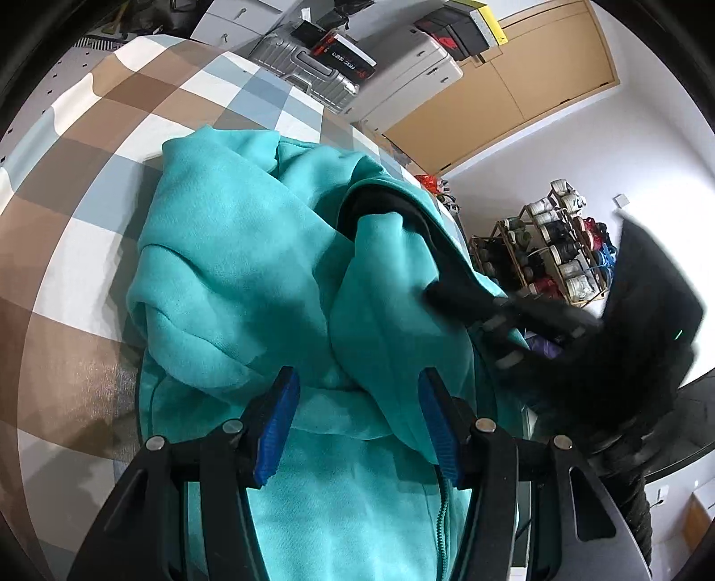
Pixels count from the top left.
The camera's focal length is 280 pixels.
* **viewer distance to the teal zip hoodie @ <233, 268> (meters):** 0.12
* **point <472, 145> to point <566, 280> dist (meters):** 1.29
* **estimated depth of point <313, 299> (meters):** 0.14
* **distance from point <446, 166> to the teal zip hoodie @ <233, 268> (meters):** 2.26
